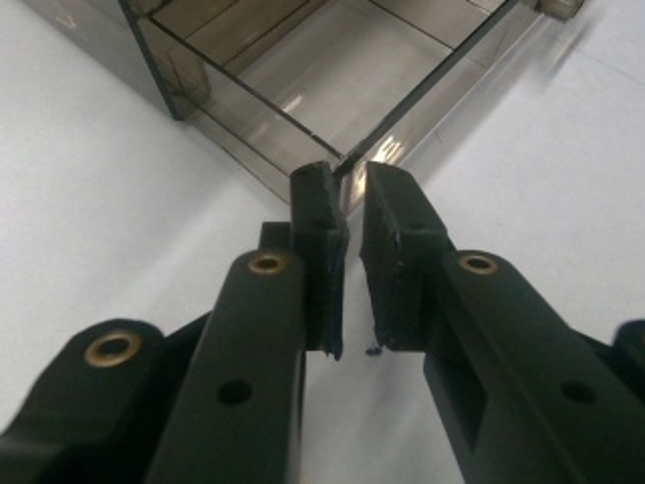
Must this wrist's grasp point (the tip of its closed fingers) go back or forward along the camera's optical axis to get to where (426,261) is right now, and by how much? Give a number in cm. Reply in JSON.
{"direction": "back", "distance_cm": 3.1}

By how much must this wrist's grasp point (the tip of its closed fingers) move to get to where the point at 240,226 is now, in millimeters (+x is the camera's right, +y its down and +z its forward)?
(-27, 0, 17)

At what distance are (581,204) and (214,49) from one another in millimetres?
119

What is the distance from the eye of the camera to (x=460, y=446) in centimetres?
6.8

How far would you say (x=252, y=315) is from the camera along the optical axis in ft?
0.203

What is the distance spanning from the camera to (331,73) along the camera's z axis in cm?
14.7

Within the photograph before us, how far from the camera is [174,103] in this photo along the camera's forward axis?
0.424ft

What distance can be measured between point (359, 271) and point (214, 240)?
4.2 cm

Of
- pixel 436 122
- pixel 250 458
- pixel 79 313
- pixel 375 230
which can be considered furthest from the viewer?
pixel 436 122

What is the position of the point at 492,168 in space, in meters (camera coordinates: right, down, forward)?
(0.052, -0.022, 0.133)

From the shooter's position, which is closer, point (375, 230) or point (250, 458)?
point (250, 458)

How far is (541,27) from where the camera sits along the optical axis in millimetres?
157

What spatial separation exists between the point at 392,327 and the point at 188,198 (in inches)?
2.97

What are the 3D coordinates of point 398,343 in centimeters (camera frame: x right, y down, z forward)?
(1.5, 2.0, 8.5)

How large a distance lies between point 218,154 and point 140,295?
1.89 inches

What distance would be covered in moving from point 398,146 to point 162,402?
0.085 metres

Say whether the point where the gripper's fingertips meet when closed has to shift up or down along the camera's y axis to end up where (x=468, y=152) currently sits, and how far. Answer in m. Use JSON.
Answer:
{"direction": "up", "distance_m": 0.023}

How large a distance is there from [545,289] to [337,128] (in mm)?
77

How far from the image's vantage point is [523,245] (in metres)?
0.123

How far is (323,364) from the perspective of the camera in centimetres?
11.0

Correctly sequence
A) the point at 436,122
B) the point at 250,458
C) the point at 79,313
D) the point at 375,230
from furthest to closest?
the point at 436,122 → the point at 79,313 → the point at 375,230 → the point at 250,458

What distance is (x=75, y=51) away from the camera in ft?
0.496

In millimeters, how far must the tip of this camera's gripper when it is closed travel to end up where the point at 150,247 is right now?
55

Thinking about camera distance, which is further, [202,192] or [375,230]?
[202,192]

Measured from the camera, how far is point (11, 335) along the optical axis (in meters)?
0.113

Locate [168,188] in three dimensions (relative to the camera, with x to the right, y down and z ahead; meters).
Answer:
(-0.046, -0.016, 0.130)

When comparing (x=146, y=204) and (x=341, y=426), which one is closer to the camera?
(x=341, y=426)
